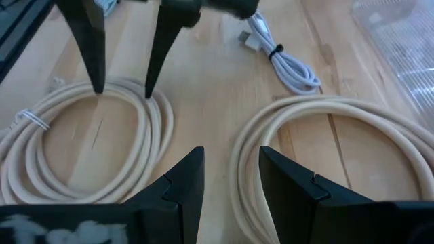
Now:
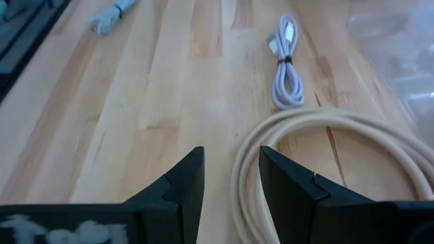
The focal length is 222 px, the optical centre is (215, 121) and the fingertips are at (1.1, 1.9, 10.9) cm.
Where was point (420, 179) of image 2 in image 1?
[422, 165]
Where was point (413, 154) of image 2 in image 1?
[415, 140]
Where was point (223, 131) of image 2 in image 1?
[223, 117]
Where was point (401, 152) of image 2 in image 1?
[403, 138]
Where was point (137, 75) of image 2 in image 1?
[136, 60]
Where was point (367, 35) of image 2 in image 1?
[373, 23]
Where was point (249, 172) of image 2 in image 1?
[249, 160]
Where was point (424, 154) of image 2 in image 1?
[427, 141]
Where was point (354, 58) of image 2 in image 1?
[359, 46]
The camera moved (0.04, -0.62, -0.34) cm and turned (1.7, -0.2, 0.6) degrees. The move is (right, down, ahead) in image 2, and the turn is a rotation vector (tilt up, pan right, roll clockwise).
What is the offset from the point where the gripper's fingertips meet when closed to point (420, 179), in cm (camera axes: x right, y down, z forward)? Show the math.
Same point in image 1: (422, 165)
Lens distortion: small
Without the rotation = (422, 165) rotated by (-1.7, 0.2, -0.6) degrees = (425, 170)
Shift in y = 170 - 179 = -9 px, too small to triangulate
Depth ~ 14.8 cm
Right of the camera ~ 13.9 cm
Down from the camera ~ 3.9 cm
Offset = (right, down, depth) - fingertips = (13.9, 3.9, 14.8) - (1.1, 1.9, 10.9) = (12.8, 2.0, 3.9) cm
Would the fingertips close on that exact spot? no
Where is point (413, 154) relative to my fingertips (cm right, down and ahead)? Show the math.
Same point in image 1: (415, 140)
Lens distortion: small
Without the rotation = (415, 140) rotated by (-1.7, 0.2, -0.6) degrees = (417, 145)
Shift in y = 145 - 154 = -9 px, too small to triangulate
Depth ~ 15.8 cm
Right of the camera ~ 14.3 cm
Down from the camera ~ 2.4 cm
Offset = (right, down, depth) - fingertips = (14.3, 2.4, 15.8) - (1.1, 1.9, 10.9) = (13.2, 0.5, 4.9) cm
Would the fingertips close on that exact spot? no
